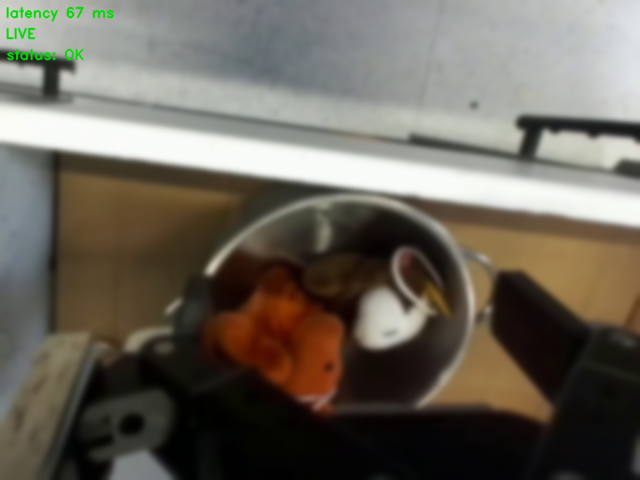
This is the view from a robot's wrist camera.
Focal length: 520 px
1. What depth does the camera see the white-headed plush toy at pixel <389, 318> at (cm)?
24.2 cm.
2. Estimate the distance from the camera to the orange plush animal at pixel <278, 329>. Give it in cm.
23.7 cm.
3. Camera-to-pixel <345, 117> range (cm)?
74.1 cm.
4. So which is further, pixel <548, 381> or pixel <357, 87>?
Pixel <357, 87>.
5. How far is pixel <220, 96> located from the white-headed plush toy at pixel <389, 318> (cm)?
54.1 cm.
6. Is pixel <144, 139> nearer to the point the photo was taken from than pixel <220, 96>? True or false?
True.
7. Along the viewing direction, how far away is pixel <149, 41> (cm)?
66.4 cm.
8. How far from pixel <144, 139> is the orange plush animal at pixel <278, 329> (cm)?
10.9 cm.
